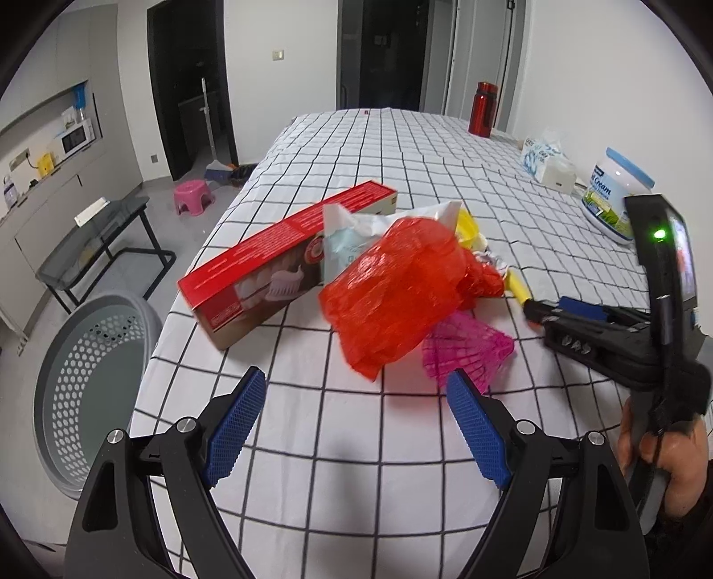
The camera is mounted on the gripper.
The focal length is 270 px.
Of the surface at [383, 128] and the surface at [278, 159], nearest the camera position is the surface at [278, 159].
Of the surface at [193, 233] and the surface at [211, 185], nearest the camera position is the surface at [193, 233].
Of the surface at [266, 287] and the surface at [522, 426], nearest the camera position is the surface at [522, 426].
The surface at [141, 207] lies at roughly 1000 mm from the camera.
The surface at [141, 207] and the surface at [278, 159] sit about 1118 mm from each other.
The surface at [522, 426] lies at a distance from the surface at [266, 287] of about 175 mm.
